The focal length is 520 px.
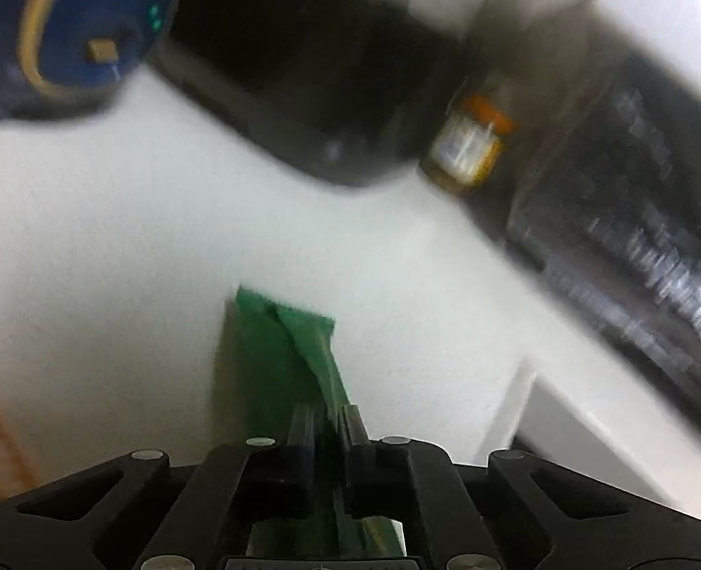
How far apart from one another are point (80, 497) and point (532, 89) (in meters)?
0.706

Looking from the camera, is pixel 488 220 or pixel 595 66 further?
pixel 488 220

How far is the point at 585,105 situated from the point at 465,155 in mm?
161

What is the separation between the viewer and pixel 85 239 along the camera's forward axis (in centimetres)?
26.1

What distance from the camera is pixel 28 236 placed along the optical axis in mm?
239

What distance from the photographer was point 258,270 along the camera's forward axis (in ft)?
1.049

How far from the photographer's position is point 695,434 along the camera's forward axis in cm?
48.7

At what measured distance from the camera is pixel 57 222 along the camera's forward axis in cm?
25.9

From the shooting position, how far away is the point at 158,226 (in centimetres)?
30.2

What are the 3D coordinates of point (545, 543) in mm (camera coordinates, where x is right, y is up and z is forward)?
(29, -37, 65)

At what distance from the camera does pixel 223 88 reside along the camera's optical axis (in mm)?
435

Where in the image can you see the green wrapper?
(280, 368)

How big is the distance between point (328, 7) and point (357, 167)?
0.145 m

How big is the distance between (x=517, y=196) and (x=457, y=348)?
0.237 metres

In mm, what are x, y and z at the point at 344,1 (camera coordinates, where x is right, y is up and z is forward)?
(-2, 227, 372)

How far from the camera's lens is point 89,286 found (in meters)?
0.238

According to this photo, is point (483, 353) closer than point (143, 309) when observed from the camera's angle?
No

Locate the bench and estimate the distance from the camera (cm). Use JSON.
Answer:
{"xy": [40, 222], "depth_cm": 25.2}
